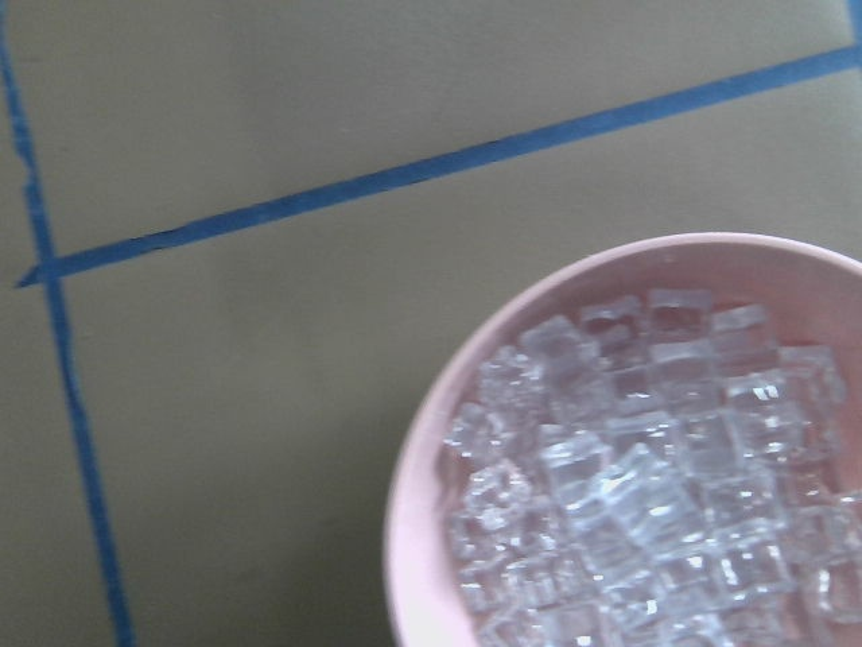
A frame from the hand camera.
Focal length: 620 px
Operator: Based on the image, is the ice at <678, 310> more than 40 mm across?
(A) No (B) Yes
Robot: (A) No
Operator: Relative to the ice, which way is the pink bowl at <810, 286> in the photo: right or left?
(A) right (B) left
Robot: (A) right
